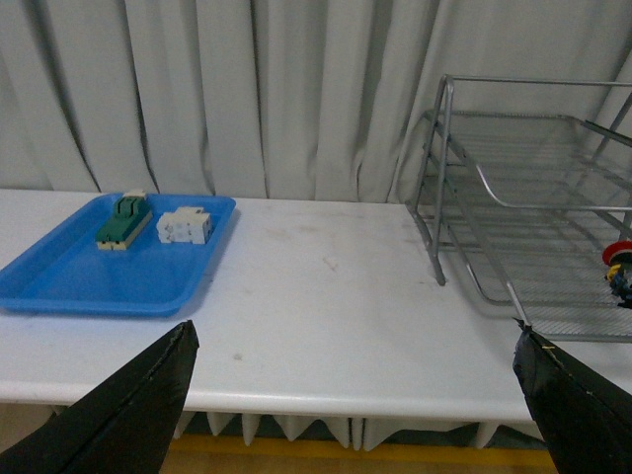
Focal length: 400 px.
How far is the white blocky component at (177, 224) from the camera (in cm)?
62.6
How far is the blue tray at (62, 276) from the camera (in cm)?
56.4
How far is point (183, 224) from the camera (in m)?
0.627
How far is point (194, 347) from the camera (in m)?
0.100
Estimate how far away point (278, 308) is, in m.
0.512
